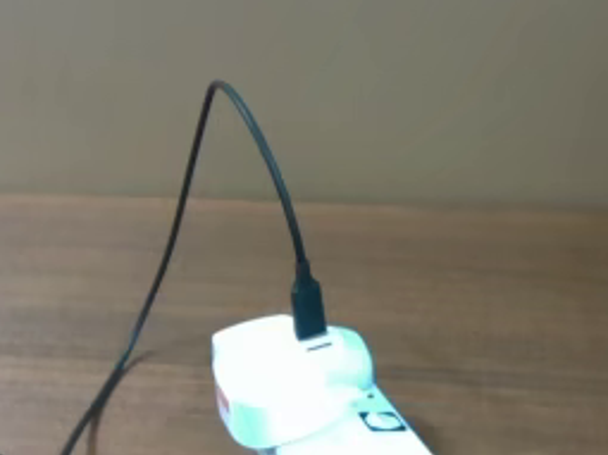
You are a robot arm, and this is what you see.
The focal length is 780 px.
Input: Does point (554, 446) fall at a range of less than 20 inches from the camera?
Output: yes
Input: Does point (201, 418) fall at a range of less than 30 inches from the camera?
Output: yes
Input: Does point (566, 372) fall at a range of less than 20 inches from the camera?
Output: yes
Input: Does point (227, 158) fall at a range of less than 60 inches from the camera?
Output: yes
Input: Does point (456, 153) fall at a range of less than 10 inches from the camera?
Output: no
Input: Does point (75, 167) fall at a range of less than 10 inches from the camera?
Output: no
